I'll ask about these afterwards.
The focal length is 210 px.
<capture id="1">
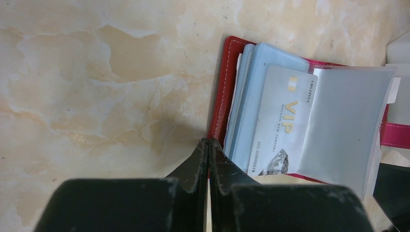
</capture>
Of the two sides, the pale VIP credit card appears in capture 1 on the right.
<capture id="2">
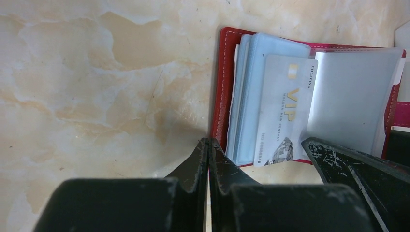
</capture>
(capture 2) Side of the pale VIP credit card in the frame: right.
